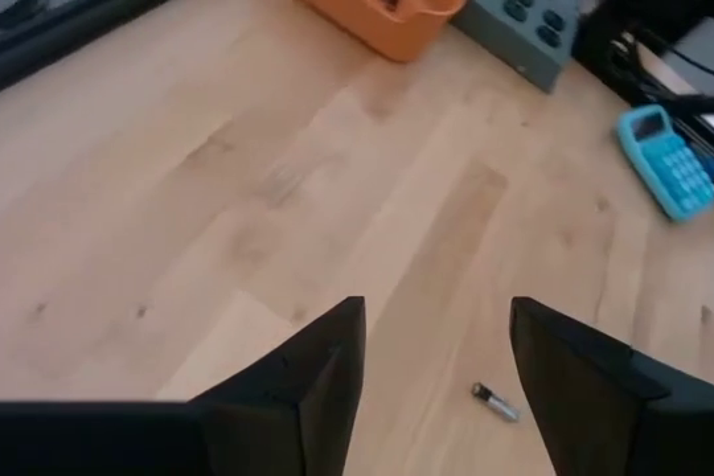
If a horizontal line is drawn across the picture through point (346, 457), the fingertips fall above it.
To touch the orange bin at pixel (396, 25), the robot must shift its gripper 17 mm to the left, 110 mm up and 347 mm forward.
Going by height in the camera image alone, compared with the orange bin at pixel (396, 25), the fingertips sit lower.
